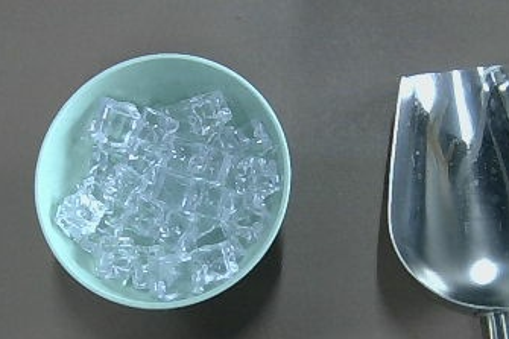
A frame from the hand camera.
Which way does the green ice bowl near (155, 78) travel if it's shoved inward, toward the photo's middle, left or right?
Right

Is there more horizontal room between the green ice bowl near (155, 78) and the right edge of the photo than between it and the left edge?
Yes

